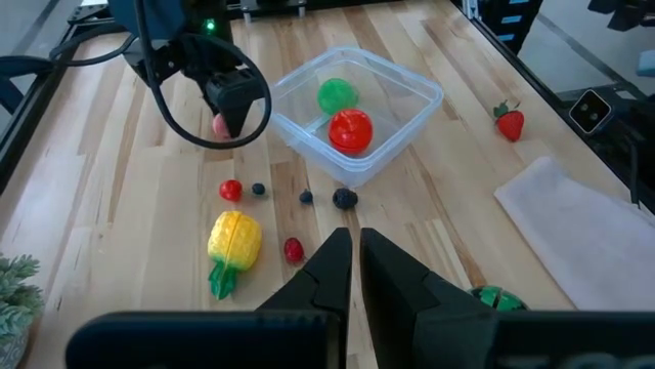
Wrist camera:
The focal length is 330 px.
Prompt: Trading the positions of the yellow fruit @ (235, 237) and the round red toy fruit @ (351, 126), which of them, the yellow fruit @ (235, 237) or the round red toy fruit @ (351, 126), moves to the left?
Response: the round red toy fruit

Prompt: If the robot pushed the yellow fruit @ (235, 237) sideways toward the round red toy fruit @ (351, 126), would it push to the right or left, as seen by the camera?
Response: right

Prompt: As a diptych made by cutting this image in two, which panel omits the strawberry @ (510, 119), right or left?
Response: left

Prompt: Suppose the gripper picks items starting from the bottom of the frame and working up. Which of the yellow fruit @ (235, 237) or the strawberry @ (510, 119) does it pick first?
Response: the yellow fruit

